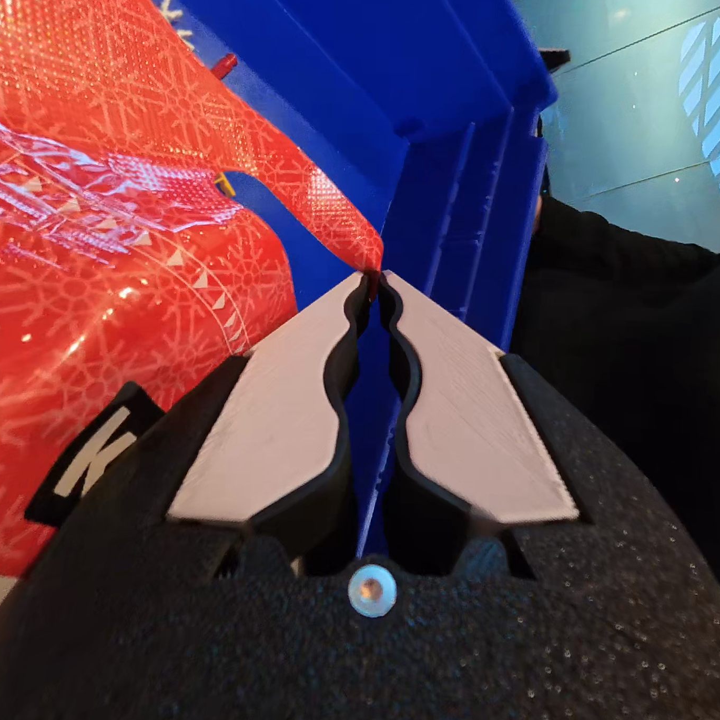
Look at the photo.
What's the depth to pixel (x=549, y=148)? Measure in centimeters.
Approximately 209.8 cm.
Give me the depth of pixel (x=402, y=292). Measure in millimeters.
Approximately 117 mm.
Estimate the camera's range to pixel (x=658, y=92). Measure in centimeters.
Approximately 185.9 cm.
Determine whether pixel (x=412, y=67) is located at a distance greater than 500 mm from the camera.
No.
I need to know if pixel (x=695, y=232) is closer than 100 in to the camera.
Yes.
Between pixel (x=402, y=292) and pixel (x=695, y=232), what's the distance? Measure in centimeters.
Approximately 204.3 cm.
